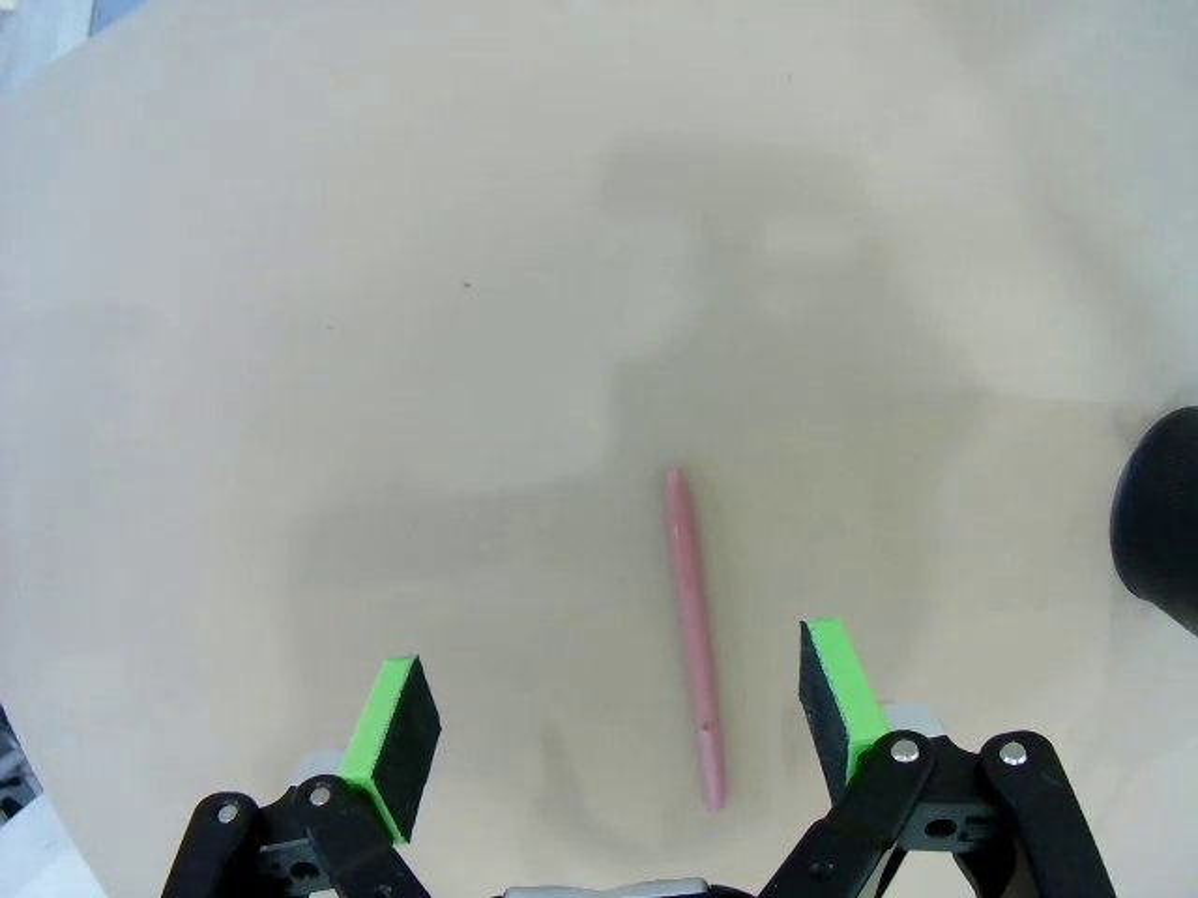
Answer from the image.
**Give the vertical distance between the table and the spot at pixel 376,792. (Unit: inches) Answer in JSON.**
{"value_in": 5.4}

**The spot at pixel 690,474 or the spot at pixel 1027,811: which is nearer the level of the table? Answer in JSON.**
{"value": "spot at pixel 690,474"}

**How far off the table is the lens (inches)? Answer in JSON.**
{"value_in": 8.7}

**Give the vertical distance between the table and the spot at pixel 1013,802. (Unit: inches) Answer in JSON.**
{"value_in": 5.9}

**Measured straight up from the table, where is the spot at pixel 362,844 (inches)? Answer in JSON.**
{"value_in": 6.1}

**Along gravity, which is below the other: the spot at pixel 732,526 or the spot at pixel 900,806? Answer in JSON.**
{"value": "spot at pixel 732,526"}

